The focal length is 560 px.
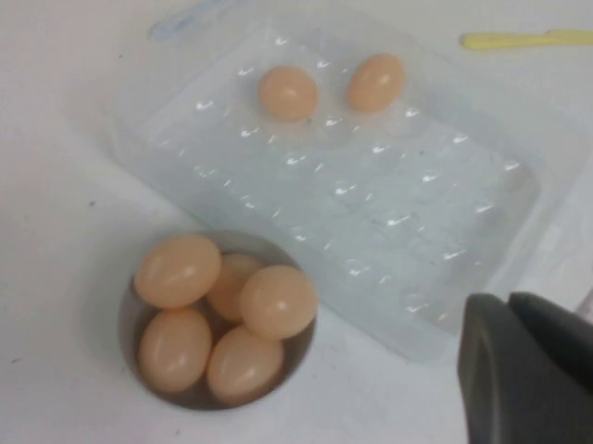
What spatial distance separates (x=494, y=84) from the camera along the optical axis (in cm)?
53.4

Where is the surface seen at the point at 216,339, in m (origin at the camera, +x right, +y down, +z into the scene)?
(-0.046, 0.071, 0.353)

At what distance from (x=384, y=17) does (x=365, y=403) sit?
40.2cm

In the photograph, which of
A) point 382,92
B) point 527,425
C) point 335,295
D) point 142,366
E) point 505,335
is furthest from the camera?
point 382,92

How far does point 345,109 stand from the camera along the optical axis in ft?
1.639

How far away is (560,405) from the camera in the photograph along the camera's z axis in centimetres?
6.8

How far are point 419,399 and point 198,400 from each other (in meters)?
0.143

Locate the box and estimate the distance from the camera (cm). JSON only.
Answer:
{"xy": [389, 222], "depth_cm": 43.8}

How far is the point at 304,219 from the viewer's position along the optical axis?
17.06 inches

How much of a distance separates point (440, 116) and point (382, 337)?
0.224m

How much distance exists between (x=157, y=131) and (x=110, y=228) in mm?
97

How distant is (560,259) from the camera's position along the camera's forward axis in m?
0.436

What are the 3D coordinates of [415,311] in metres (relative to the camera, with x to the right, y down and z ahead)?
(0.090, 0.059, 0.399)

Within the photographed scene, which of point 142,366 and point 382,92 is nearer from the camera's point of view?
point 142,366

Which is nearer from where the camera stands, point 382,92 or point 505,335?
point 505,335

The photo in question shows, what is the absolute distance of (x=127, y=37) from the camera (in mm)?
535

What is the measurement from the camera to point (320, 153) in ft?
1.544

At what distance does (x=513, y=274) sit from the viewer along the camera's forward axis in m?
0.425
